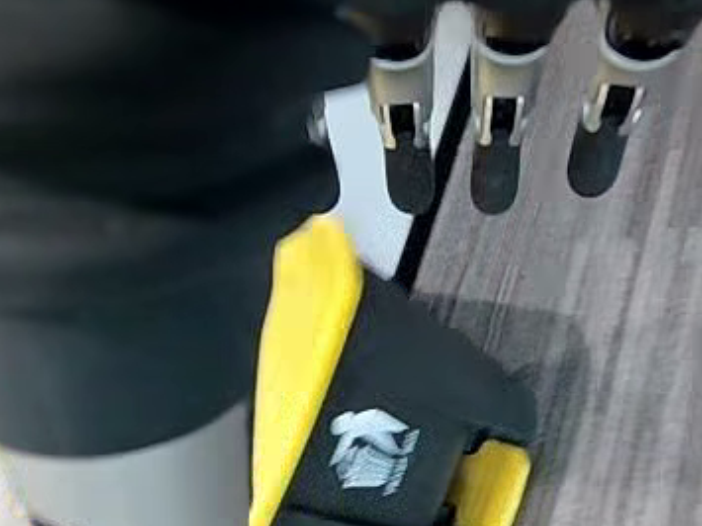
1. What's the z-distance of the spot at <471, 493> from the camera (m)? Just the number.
0.678
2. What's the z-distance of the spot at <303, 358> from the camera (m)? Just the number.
0.446
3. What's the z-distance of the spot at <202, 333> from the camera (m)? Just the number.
0.093
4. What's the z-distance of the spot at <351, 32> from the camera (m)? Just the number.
0.073
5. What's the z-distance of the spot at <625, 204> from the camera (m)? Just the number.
0.788
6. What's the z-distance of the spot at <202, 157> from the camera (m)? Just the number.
0.073
